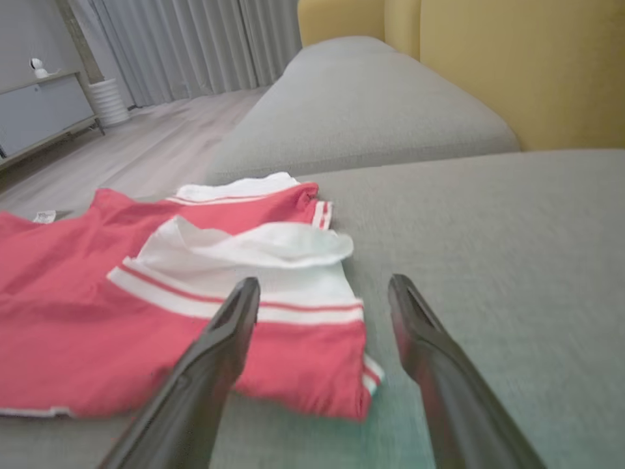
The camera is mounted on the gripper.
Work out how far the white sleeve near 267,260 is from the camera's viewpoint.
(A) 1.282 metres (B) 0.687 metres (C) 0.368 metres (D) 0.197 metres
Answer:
(D) 0.197 metres
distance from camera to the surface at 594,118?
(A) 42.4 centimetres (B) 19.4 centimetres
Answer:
(A) 42.4 centimetres
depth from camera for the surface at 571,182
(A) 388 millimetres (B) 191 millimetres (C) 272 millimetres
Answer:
(C) 272 millimetres
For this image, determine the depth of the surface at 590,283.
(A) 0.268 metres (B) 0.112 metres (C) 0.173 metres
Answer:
(C) 0.173 metres
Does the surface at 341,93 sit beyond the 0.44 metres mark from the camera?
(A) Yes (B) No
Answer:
(A) Yes
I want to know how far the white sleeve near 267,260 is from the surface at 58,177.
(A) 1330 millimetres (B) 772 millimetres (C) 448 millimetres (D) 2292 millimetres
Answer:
(D) 2292 millimetres
